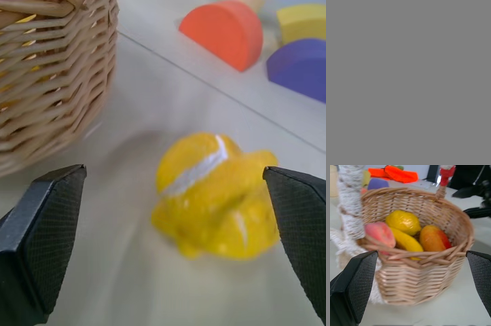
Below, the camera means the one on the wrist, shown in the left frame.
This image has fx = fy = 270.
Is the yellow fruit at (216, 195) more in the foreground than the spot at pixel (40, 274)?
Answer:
no
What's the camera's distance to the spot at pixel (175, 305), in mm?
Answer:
139 millimetres
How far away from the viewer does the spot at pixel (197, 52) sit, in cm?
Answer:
33 centimetres
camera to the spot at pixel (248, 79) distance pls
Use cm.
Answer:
33 centimetres
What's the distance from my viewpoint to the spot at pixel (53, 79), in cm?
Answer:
12 centimetres
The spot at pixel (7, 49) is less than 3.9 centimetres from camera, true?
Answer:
no
